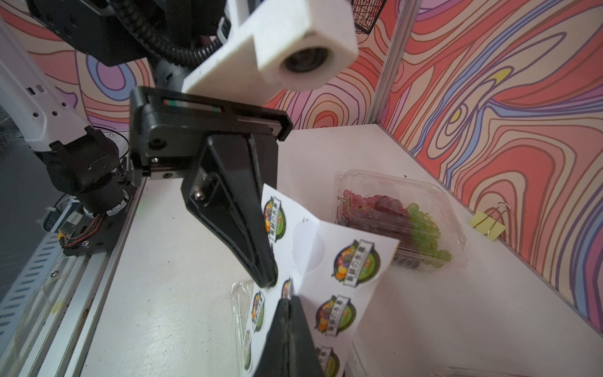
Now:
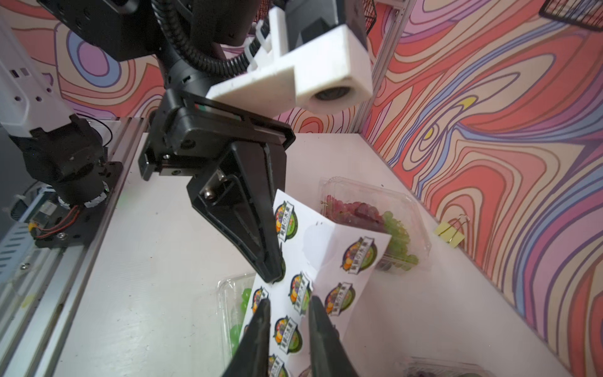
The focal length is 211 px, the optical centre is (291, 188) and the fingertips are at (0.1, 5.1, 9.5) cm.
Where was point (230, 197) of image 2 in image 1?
[221, 196]
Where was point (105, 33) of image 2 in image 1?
[93, 39]
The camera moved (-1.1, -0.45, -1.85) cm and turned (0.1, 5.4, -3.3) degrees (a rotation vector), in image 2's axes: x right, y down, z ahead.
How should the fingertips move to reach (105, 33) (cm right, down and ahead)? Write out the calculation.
Match in image 1: (93, 39)
Lens distortion: small
Without the rotation = (93, 39) rotated by (-0.1, -5.4, 3.3) degrees = (62, 12)
Disparity in x = 62 - 105 = -43 px
Pixels from centre = 62 - 291 = -229 px
Depth = (focal length * move right - pixels from centre * move ahead) / disparity = (211 * (-1.1) - (-229) * (-1.85)) / (-43) = (-232.1 - 423.65) / (-43) = -655.75 / (-43) = 15.2 cm
Right of the camera ≈ -13.4 cm
Down from the camera ≈ -10.4 cm
From the fingertips = (right, down, depth) - fingertips = (-13.4, -10.4, 15.2) - (0.1, 5.1, 9.5) = (-13.5, -15.5, 5.7) cm
Between the fingers? no
